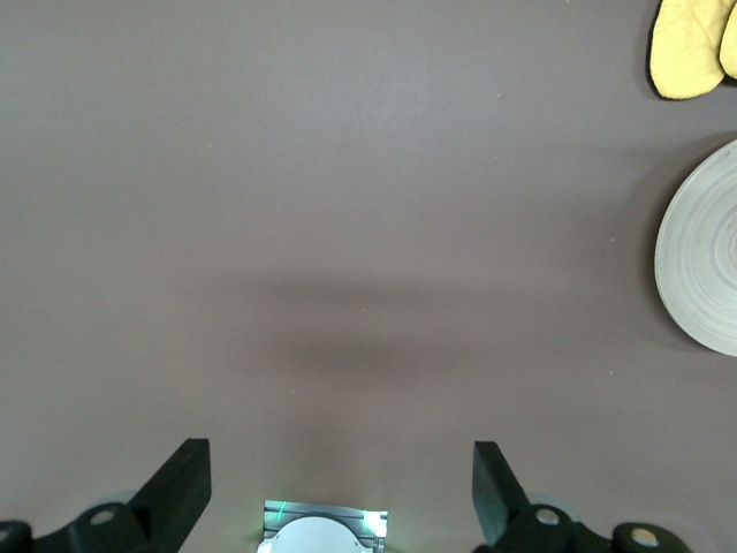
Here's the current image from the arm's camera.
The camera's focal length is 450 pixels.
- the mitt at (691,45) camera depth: 0.514 meters.
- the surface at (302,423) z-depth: 0.668 meters.
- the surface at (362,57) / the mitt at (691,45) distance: 0.383 meters.
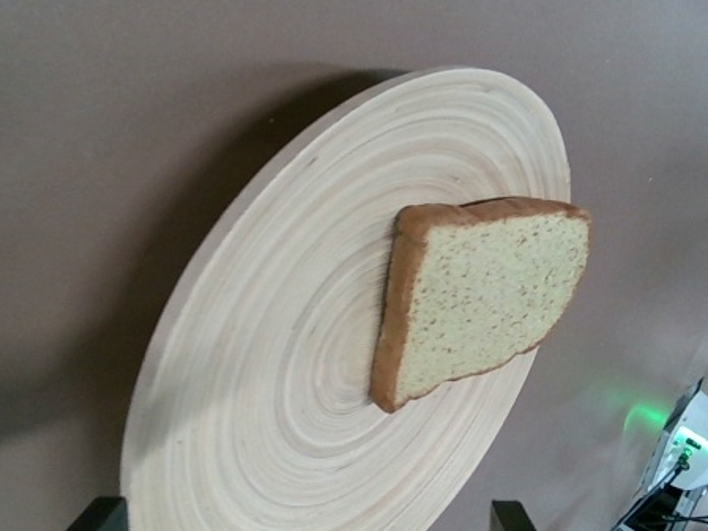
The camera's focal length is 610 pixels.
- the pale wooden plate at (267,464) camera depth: 0.289 meters.
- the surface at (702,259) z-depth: 0.871 meters.
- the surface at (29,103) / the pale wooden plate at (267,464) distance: 0.189 meters.
